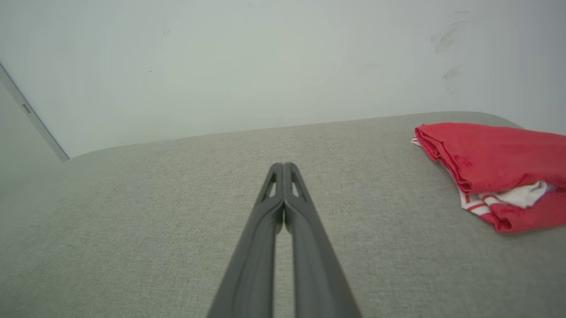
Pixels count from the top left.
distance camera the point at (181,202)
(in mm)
About 299 mm.
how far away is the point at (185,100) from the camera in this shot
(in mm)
About 700 mm.
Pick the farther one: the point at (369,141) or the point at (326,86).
The point at (326,86).
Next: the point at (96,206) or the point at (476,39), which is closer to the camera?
The point at (96,206).
